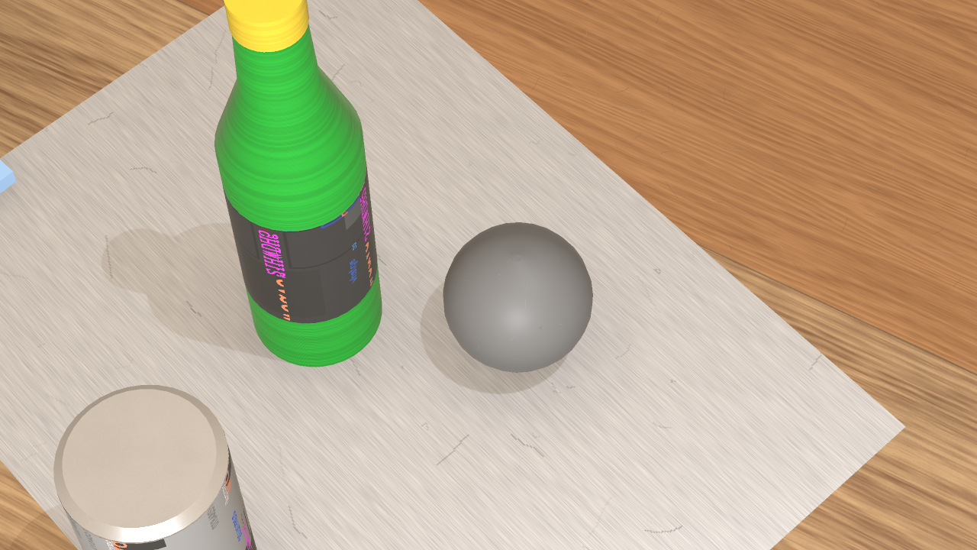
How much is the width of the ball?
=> ~6.5 centimeters
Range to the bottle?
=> ~79.0 centimeters
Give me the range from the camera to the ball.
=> ~85.5 centimeters
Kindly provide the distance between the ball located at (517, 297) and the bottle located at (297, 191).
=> ~11.8 centimeters
